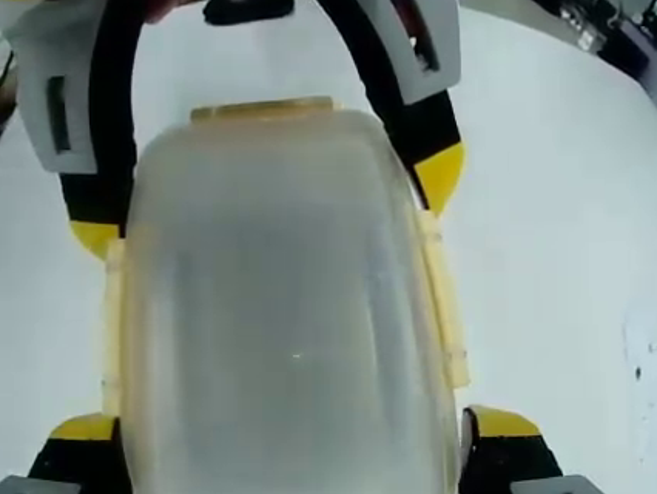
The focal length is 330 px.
**Along the optical axis, what's the offset from point (65, 314) to point (249, 42)?**
Roughly 114 millimetres.

**How far are point (39, 428) and point (249, 42) from each other?**
I'd say 360 millimetres.

**If I'm looking through this camera, how far away is point (534, 324)?**
Roughly 180 millimetres.

**How much extra depth does point (74, 274) have over point (488, 426)?**
Point (74, 274) is 79 millimetres farther back.

**Work out how far point (514, 284) is from the camera's viewpoint.**
Approximately 189 millimetres.

**Estimate how far from the lens point (39, 428) is.**
It's roughly 118 millimetres from the lens.

**For the log: distance between point (74, 274) and point (534, 324)?**
approx 299 millimetres

